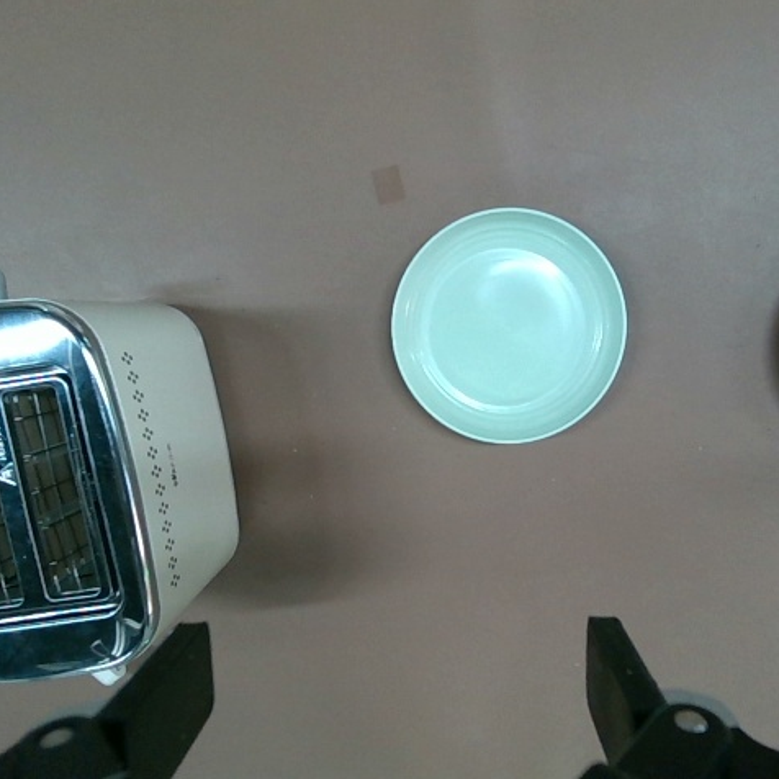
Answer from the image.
Q1. To slide the cream toaster @ 61,483 toward the centre of the photo, which side of it should I push, right or left?
A) right
B) left
A1. B) left

Q2. Suppose the arm on whichever side of the frame is closer handles the cream toaster @ 61,483. Is that the left-side arm?
A) no
B) yes
A2. B) yes

